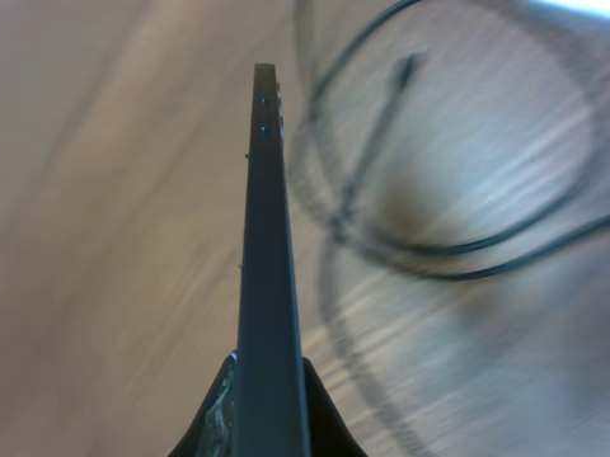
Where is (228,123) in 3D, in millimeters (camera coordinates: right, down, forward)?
(-70, -95, 368)

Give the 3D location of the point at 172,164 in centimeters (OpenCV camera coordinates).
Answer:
(-13.1, -6.3, 39.7)

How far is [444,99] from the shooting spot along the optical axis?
28.2cm

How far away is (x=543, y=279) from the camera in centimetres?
25.1

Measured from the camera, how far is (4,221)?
0.531 m

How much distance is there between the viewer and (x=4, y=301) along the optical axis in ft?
1.727

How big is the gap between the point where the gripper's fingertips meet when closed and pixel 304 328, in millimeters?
228

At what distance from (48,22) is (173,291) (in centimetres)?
29.6

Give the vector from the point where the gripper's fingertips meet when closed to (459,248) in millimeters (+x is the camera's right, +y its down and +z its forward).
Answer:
(105, -22, 177)

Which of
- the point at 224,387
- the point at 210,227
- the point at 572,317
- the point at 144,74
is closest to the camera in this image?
the point at 224,387

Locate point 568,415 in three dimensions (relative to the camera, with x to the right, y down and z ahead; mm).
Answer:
(149, 106, 241)

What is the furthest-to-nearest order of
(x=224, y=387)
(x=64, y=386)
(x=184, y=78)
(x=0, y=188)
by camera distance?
(x=0, y=188) > (x=64, y=386) > (x=184, y=78) > (x=224, y=387)

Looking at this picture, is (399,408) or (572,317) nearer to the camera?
(572,317)

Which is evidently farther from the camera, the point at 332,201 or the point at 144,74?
the point at 144,74

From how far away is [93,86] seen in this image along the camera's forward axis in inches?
18.35

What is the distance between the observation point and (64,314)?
0.463 meters

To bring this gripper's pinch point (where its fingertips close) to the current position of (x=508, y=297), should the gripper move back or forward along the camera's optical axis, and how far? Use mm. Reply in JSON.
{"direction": "forward", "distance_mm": 163}

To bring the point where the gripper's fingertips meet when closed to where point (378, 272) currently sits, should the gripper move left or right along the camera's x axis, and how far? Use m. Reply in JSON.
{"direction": "right", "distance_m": 0.057}

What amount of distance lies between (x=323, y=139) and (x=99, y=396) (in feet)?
1.169

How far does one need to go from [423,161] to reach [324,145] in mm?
77

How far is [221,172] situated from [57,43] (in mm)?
236

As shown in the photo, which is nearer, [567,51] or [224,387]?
[224,387]

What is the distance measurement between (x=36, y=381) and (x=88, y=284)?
0.155 m

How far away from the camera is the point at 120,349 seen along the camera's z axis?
415 millimetres

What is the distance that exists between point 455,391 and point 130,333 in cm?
30.8

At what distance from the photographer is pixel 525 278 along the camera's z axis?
0.255 meters

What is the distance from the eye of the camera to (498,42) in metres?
0.269
